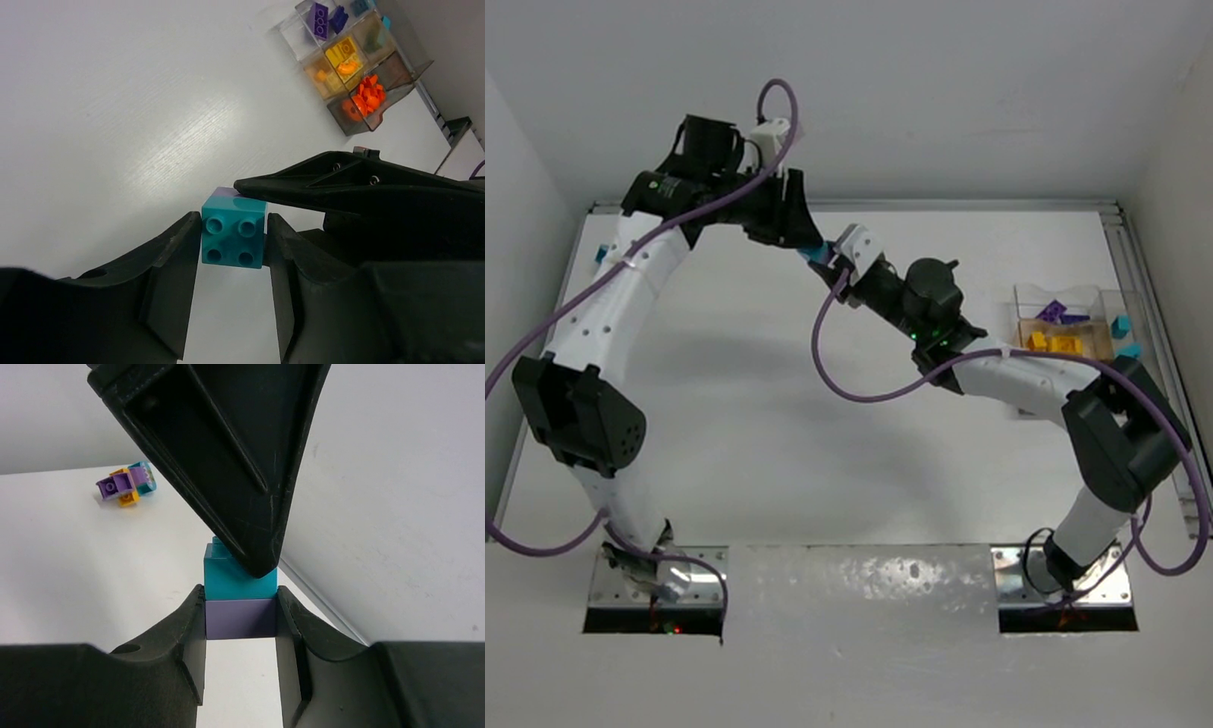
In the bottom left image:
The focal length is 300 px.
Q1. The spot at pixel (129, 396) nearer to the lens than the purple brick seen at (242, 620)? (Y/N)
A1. Y

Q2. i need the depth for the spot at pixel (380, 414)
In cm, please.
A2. In this image, the depth of the spot at pixel (380, 414) is roughly 46.8 cm.

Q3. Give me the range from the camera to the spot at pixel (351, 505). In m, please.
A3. The spot at pixel (351, 505) lies at roughly 0.537 m from the camera.

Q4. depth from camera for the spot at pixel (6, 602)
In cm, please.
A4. The z-distance from the camera to the spot at pixel (6, 602) is 37.0 cm.

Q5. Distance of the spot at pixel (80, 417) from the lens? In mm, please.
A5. Looking through the camera, the spot at pixel (80, 417) is about 609 mm away.

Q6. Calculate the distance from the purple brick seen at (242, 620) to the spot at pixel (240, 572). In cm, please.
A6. The estimated distance from the spot at pixel (240, 572) to the purple brick seen at (242, 620) is 2.2 cm.

